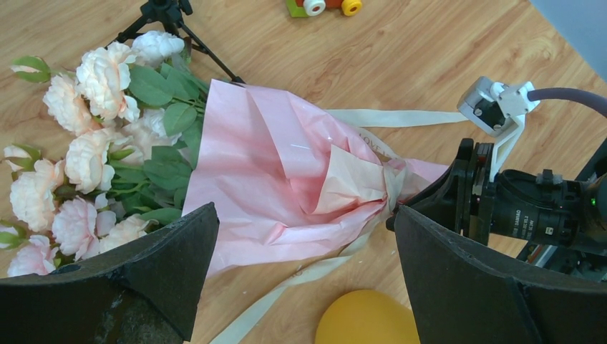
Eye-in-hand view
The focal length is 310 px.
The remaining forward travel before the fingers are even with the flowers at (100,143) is 13.9 cm.
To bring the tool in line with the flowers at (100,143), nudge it left.
